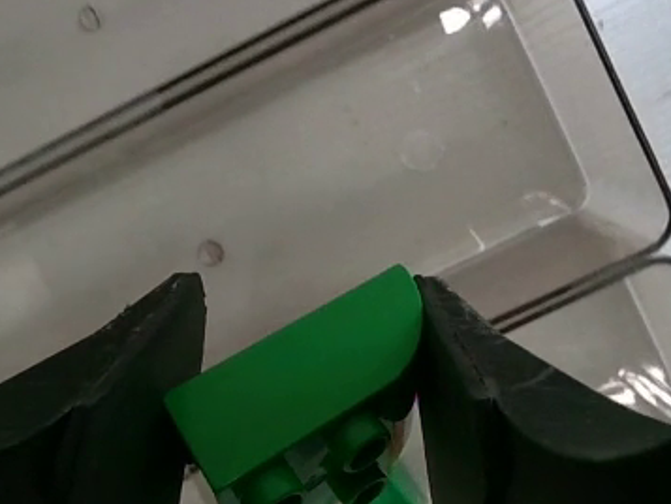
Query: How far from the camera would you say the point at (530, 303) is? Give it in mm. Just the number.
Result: 225
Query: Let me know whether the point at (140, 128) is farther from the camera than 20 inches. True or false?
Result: false
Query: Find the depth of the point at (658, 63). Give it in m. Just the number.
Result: 0.213
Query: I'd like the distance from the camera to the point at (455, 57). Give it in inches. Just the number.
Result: 8.4
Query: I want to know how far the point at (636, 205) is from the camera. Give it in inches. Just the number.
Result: 8.7
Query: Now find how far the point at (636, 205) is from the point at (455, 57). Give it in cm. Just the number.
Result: 7.0
